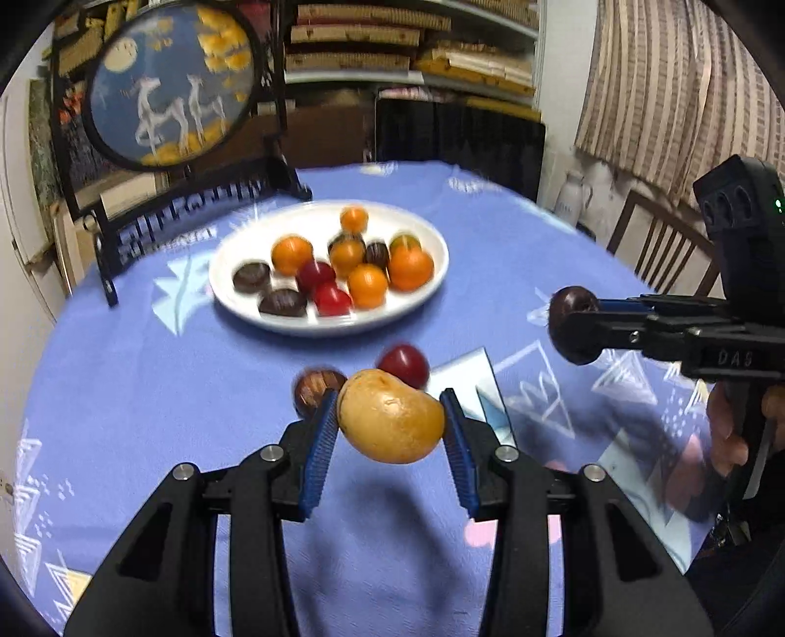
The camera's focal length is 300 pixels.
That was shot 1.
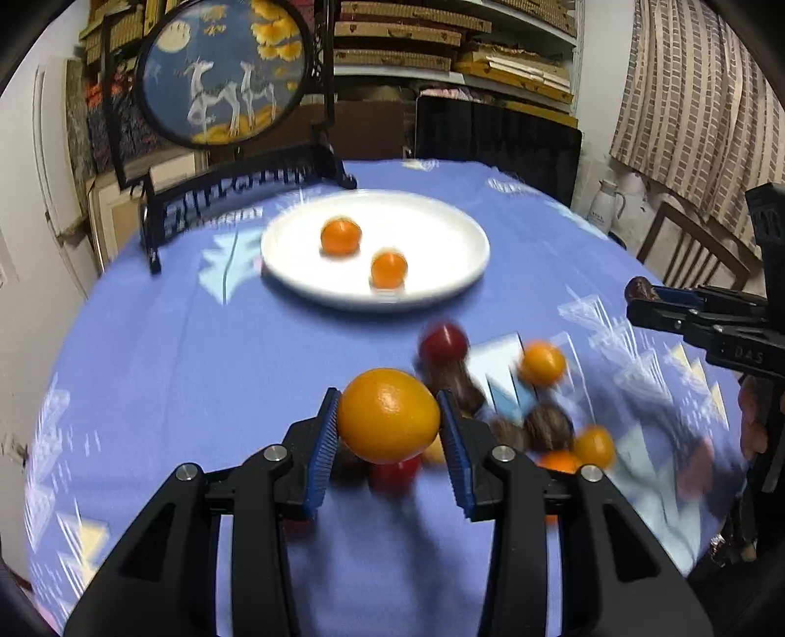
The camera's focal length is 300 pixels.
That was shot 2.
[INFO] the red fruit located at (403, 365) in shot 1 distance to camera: 199 mm
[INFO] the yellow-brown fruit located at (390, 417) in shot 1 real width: 40 mm
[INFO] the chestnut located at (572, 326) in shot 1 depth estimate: 134 mm
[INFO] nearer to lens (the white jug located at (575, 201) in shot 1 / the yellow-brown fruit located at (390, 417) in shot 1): the yellow-brown fruit
